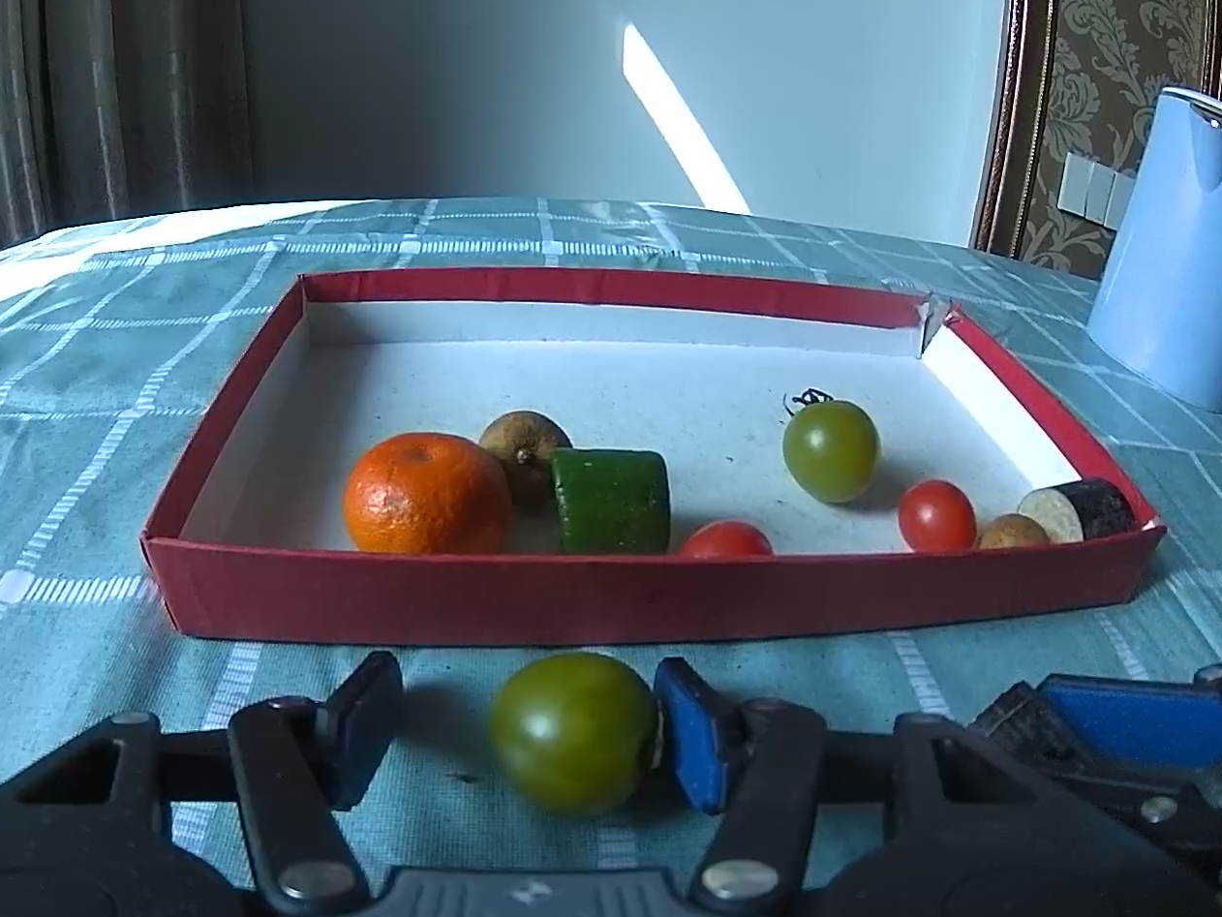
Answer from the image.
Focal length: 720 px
Input: If the robot collected items in top-down order as shown in the photo, which of the green tomato @ column 573, row 733 or the cucumber chunk would be collected earlier?
Output: the cucumber chunk
Input: Which direction, left or right, would you tug the red shallow box @ column 320, row 588 to get it farther from the middle of the image?
Output: left
